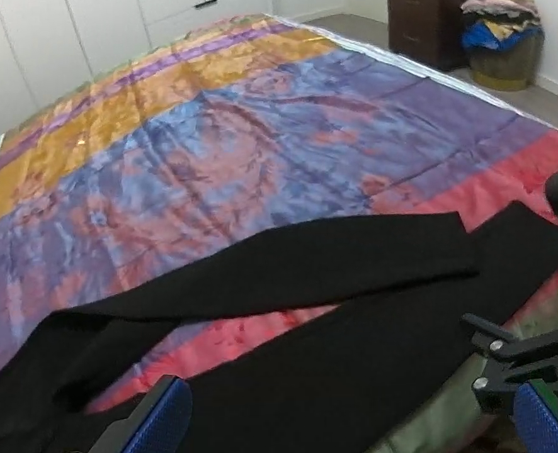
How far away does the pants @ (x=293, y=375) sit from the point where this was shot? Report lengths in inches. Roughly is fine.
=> The pants @ (x=293, y=375) are at a depth of 16 inches.
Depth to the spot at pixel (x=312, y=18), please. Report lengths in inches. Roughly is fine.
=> The spot at pixel (x=312, y=18) has a depth from the camera of 115 inches.
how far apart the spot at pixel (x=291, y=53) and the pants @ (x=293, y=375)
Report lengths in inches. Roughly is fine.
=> From the spot at pixel (x=291, y=53) to the pants @ (x=293, y=375) it is 39 inches.
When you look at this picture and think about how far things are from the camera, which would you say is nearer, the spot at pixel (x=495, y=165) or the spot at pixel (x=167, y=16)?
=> Looking at the spot at pixel (x=495, y=165) and the spot at pixel (x=167, y=16), what sits nearer the lens is the spot at pixel (x=495, y=165).
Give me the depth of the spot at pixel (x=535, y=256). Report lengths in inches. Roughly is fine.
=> The photo places the spot at pixel (x=535, y=256) at a depth of 17 inches.
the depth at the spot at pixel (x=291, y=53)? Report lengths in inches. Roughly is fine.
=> The z-distance from the camera to the spot at pixel (x=291, y=53) is 44 inches.
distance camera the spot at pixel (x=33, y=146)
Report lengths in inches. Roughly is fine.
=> The spot at pixel (x=33, y=146) has a depth from the camera of 45 inches.
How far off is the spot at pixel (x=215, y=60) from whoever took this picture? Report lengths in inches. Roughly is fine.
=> The spot at pixel (x=215, y=60) appears at a camera distance of 47 inches.
